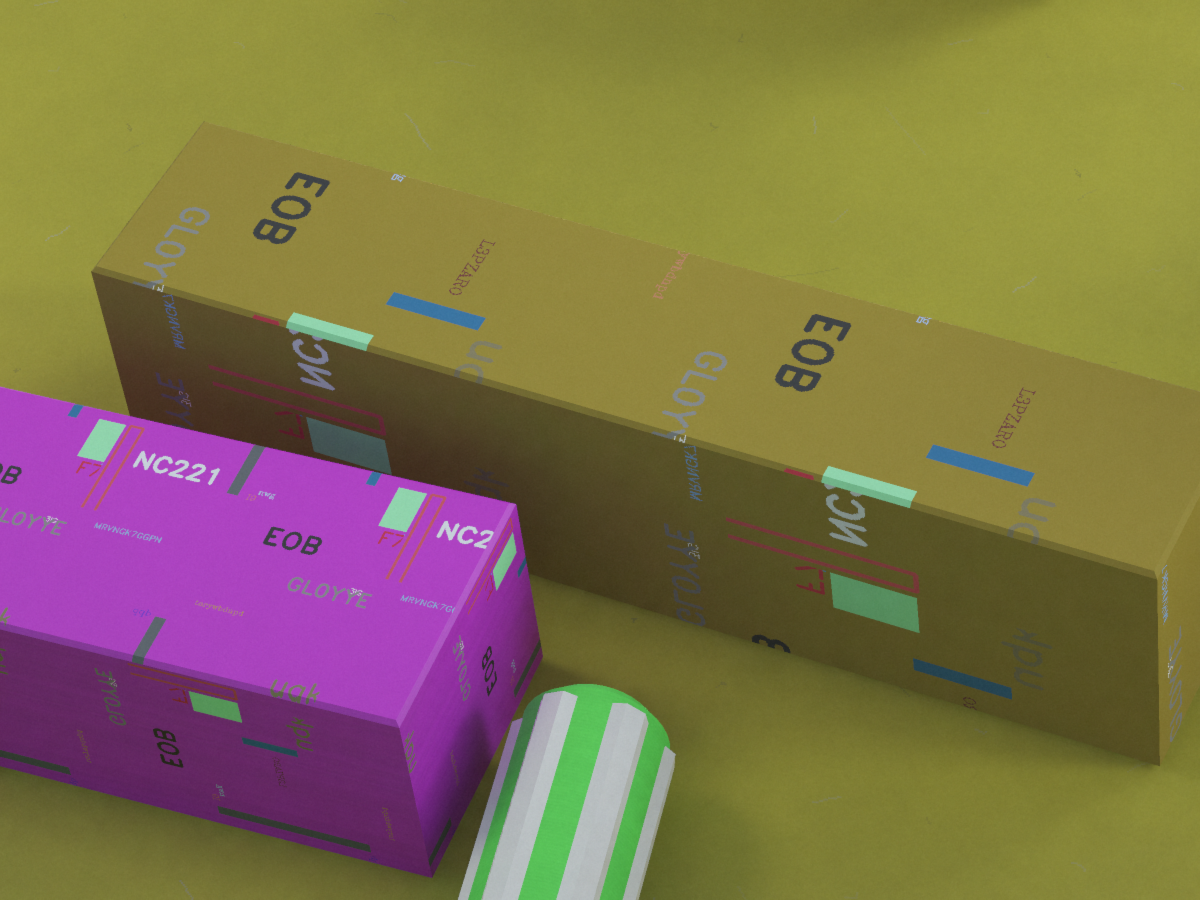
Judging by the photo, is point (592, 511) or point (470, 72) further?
point (470, 72)

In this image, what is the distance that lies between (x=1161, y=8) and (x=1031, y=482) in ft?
0.553

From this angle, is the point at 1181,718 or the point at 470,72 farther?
the point at 470,72

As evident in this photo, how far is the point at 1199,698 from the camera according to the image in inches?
27.64

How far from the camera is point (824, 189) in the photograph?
78.9 centimetres

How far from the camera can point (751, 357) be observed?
69.8cm

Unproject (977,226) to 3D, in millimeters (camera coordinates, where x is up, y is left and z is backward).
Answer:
(40, -67, -779)

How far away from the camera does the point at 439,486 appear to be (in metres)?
0.727

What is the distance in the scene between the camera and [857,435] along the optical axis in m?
0.684

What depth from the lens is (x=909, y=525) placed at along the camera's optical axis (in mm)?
677

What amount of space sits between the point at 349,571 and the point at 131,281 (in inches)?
2.85

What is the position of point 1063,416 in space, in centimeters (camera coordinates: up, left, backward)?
(0.5, -7.3, -68.2)

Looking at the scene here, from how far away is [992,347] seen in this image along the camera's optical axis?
2.276 ft

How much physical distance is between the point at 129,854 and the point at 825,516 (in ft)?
0.412

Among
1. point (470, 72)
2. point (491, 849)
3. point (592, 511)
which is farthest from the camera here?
point (470, 72)

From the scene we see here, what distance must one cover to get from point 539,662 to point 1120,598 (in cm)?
10.5

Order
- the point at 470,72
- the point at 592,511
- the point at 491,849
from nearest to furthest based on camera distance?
1. the point at 491,849
2. the point at 592,511
3. the point at 470,72

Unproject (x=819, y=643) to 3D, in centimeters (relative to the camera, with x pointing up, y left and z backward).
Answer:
(-3.2, -3.6, -71.0)

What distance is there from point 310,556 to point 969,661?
106mm

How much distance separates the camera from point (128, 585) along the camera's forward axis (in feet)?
2.260

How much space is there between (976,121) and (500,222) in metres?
0.114

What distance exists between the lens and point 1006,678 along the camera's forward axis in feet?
2.277

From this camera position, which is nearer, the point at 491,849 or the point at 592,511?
the point at 491,849
